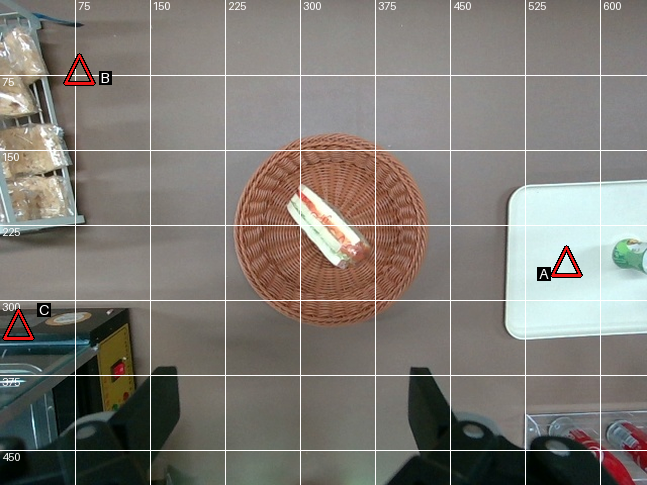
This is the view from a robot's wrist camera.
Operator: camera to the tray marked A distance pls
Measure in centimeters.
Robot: Approximately 63.8 cm
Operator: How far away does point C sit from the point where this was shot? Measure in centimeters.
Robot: Approximately 55.4 cm
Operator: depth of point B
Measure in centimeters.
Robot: Approximately 57.5 cm
